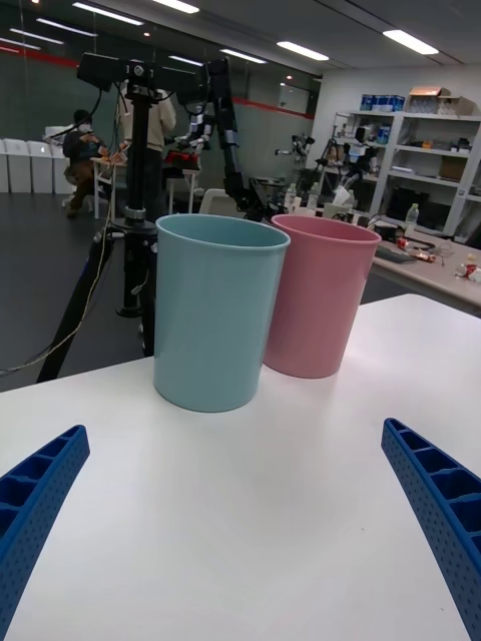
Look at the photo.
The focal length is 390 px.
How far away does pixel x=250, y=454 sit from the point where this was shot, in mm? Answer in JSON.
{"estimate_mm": 451}

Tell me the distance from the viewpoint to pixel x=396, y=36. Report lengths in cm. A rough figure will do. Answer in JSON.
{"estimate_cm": 543}

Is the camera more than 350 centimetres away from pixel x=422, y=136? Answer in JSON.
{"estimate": true}

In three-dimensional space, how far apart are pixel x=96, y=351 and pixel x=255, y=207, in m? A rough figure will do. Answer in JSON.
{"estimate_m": 1.70}

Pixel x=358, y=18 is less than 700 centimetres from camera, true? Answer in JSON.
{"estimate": true}

